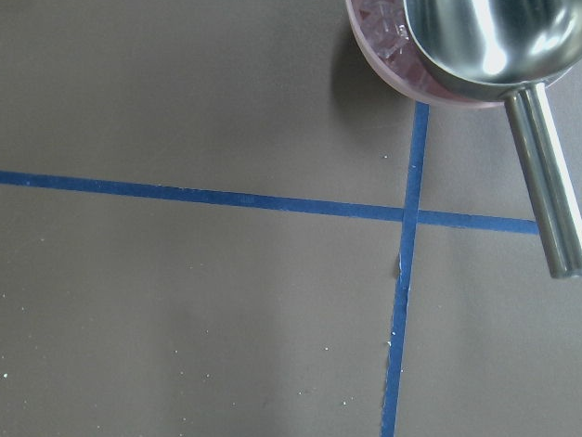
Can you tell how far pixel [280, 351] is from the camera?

32.1 centimetres.

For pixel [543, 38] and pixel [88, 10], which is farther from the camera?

Pixel [88, 10].

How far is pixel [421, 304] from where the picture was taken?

31.6 centimetres.

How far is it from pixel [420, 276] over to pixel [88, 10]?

31.6 centimetres.

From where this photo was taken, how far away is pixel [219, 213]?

32.0 centimetres.

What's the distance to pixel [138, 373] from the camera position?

32.6 centimetres.

